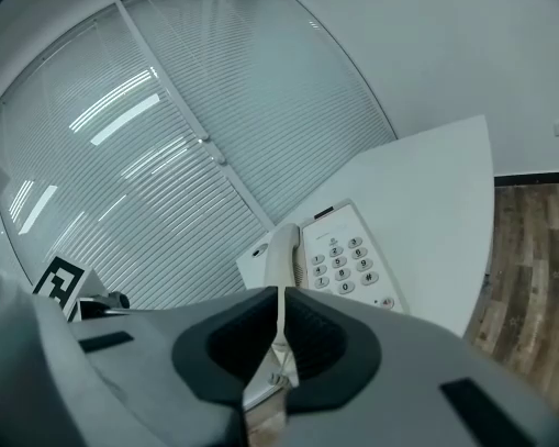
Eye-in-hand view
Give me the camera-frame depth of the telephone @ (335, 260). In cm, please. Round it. around 22 cm
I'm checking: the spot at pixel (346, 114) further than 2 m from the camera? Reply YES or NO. NO
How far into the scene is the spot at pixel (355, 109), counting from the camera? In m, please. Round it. around 0.83 m
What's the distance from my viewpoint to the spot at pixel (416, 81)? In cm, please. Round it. around 60 cm
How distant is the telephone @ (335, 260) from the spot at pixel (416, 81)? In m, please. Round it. around 1.22 m
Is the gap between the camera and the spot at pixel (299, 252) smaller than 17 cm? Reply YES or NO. NO
